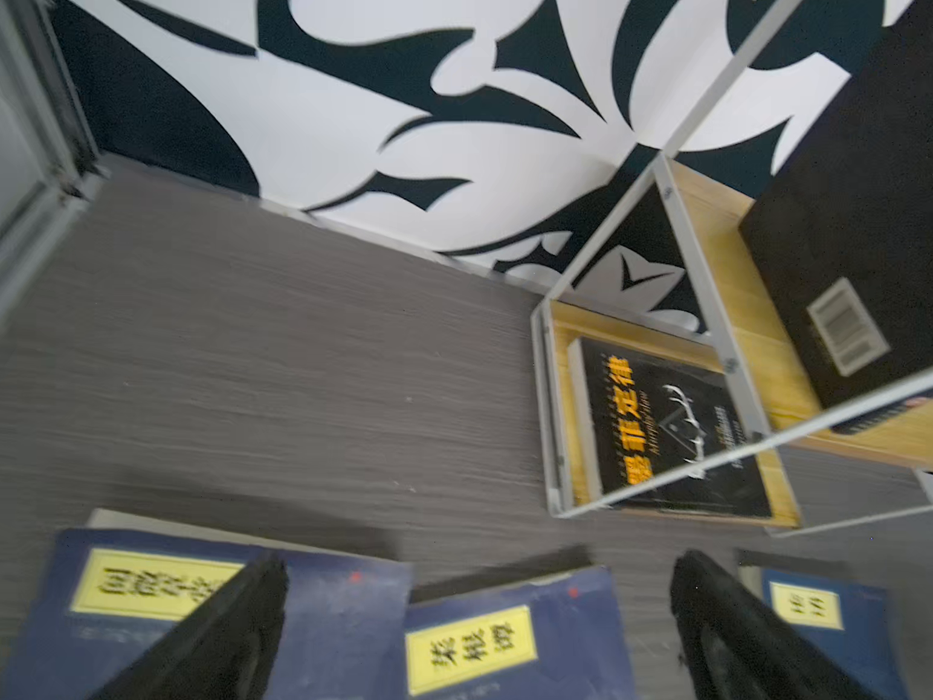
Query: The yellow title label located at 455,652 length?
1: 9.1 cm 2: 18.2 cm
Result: 1
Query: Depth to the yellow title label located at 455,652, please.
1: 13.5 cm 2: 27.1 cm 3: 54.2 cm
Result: 2
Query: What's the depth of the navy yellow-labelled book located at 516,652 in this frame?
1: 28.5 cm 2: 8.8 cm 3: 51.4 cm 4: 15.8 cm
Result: 1
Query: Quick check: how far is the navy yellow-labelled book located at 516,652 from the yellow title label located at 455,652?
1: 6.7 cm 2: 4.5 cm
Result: 2
